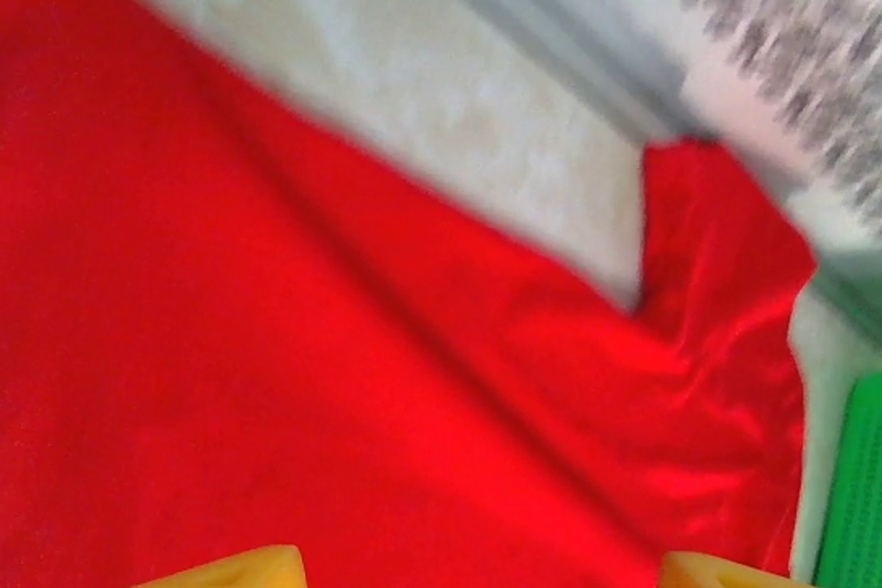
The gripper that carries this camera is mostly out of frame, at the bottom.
* **sideways alignment to the red cloth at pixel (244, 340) (cm; count right as positive):** -7.4
* **TCP to the red cloth along tool axis (cm):** 10.9
